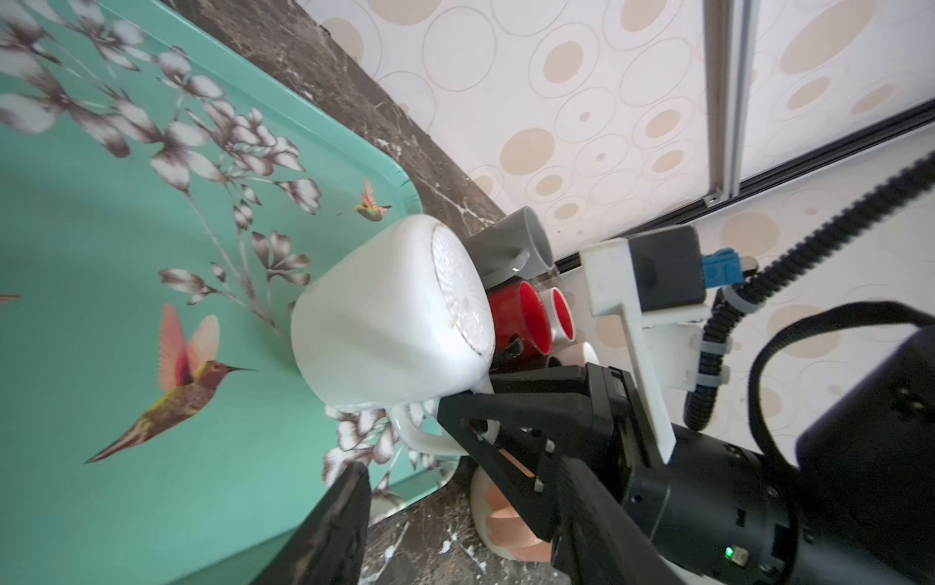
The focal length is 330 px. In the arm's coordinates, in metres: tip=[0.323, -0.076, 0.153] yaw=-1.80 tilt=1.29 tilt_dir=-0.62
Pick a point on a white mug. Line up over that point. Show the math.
White mug: at (391, 320)
Spot straight below the gripper: (227, 511)
Offset right in the image ~ -0.004 m
Offset up in the image ~ 0.062 m
Image right, in the arm's axes = (cos(yaw), sin(yaw)) = (cos(-1.80), sin(-1.80)) = (-0.227, -0.974)
Image up, in the arm's axes = (-sin(yaw), cos(yaw)) = (0.974, -0.227)
Move = offset right * image right + offset up * image up = -0.004 * (-0.227, -0.974) + 0.062 * (0.974, -0.227) = (0.061, -0.010) m
New position = tip + move = (0.323, -0.076) + (0.061, -0.010) = (0.384, -0.086) m
Length of the move = sqrt(0.061**2 + (-0.010)**2) = 0.062 m
Already lined up (within 0.02 m)? 0.062 >= 0.02, so no
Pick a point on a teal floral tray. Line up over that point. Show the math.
Teal floral tray: at (190, 193)
Spot straight below the gripper: (227, 511)
Offset right in the image ~ -0.079 m
Offset up in the image ~ 0.145 m
Image right, in the arm's axes = (cos(yaw), sin(yaw)) = (cos(-1.80), sin(-1.80)) = (-0.227, -0.974)
Image up, in the arm's axes = (-sin(yaw), cos(yaw)) = (0.974, -0.227)
Move = offset right * image right + offset up * image up = -0.079 * (-0.227, -0.974) + 0.145 * (0.974, -0.227) = (0.159, 0.044) m
New position = tip + move = (0.323, -0.076) + (0.159, 0.044) = (0.482, -0.032) m
Length of the move = sqrt(0.159**2 + 0.044**2) = 0.165 m
Already lined up (within 0.02 m)? 0.165 >= 0.02, so no
